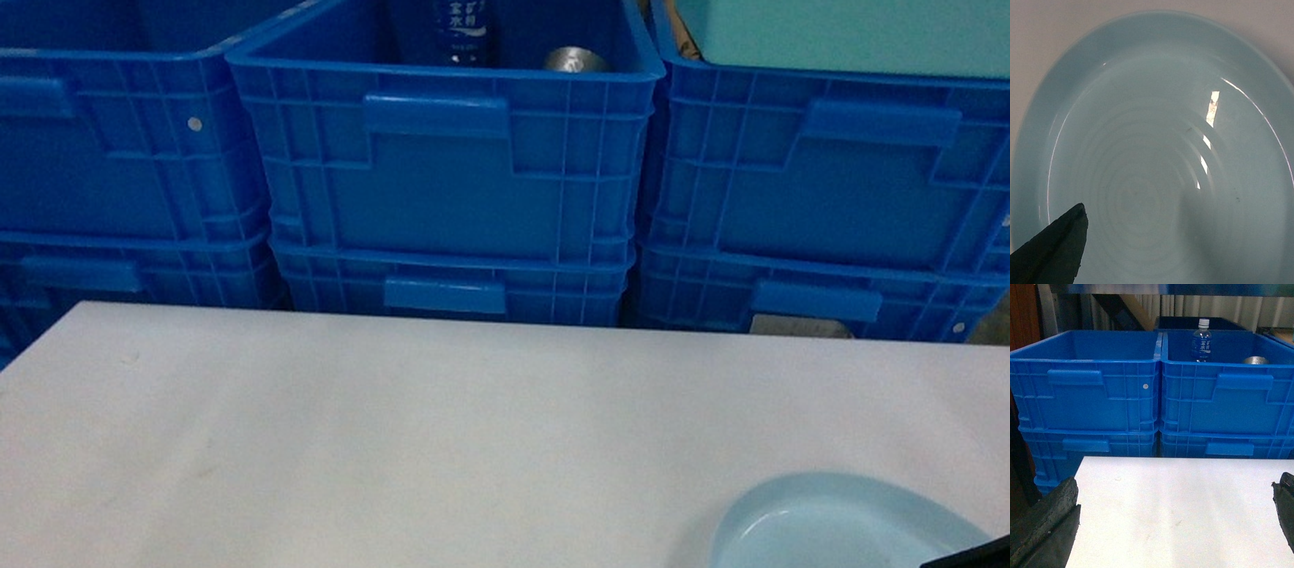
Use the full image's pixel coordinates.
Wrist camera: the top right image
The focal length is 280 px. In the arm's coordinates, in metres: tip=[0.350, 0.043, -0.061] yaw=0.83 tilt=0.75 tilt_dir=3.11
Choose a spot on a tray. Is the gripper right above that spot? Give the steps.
Tray: pixel (1179, 182)
Where the gripper would land: (1217, 211)
Gap right in the picture ≈ -0.019 m
Gap up in the picture ≈ 0.011 m
Picture right, in the arm's axes = (cos(yaw), sin(yaw)) = (cos(0.83), sin(0.83)) = (0.675, 0.738)
Picture up, in the arm's axes = (-sin(yaw), cos(yaw)) = (-0.738, 0.675)
Move = gap right · picture right + gap up · picture up = -0.019 · (0.675, 0.738) + 0.011 · (-0.738, 0.675) = (-0.021, -0.007) m
Target = tip + move = (0.350, 0.043) + (-0.021, -0.007) = (0.329, 0.036) m
Distance to move = √((-0.021)² + (-0.007)²) = 0.022 m
Lined up (within 0.02 m)? 0.022 ≥ 0.02, so no
